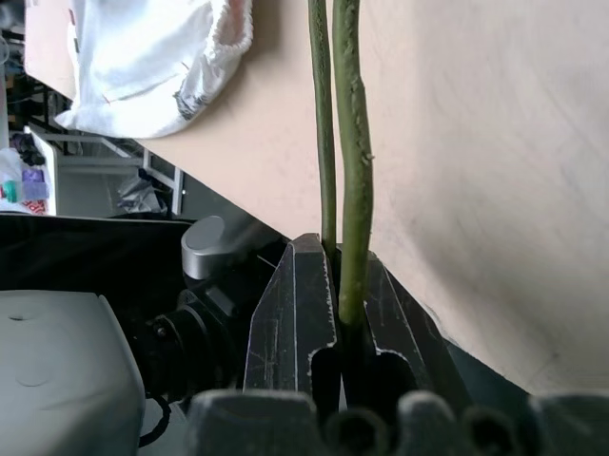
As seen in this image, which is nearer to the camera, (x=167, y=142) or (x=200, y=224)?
(x=167, y=142)

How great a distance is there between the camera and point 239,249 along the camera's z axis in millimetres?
391

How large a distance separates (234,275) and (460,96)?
0.28 m

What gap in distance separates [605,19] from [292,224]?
122mm

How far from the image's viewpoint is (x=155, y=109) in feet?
0.83

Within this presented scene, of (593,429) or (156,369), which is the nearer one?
(593,429)

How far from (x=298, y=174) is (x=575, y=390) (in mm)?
120

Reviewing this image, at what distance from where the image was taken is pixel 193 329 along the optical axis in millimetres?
288

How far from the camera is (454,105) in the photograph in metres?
0.11

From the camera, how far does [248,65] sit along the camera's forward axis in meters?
0.18

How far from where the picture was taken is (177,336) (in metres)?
0.28

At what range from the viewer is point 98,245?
29.77 inches

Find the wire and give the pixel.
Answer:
(347, 143)

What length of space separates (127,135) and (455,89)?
9.98 inches

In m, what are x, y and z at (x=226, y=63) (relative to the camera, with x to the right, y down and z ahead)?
(-0.035, -0.079, 0.181)

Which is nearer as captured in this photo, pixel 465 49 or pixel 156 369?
pixel 465 49

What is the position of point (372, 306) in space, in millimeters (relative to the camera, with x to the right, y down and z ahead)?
(13, 14, 66)

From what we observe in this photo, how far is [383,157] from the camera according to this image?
0.13m
